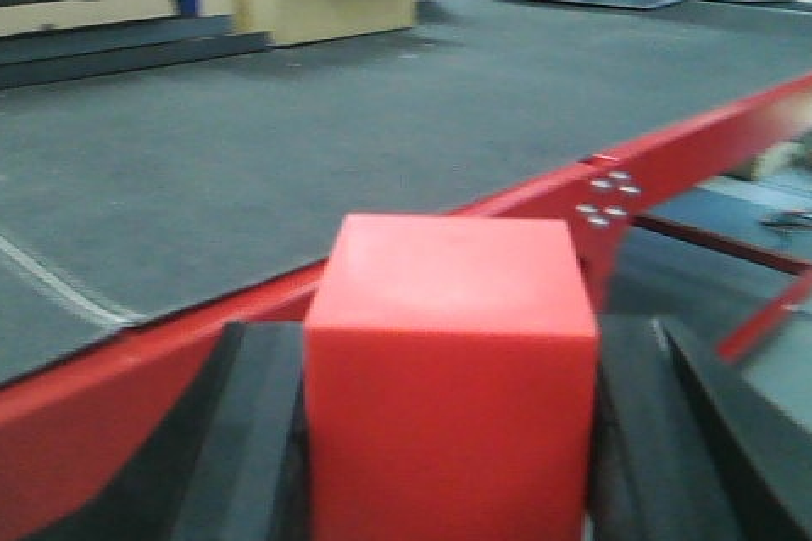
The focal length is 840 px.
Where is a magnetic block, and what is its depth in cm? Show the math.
Pixel: (451, 387)
Endpoints: (303, 394), (591, 403)
Apparent size = √((591 - 303)² + (403 - 394)²) = 288 px
Real size ≈ 3.4 cm
Depth = focal length × real size / apparent size = 840 × 3.4 / 288 = 9.9 cm
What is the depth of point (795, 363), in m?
1.977
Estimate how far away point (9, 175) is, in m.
0.963
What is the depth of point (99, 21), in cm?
141.1
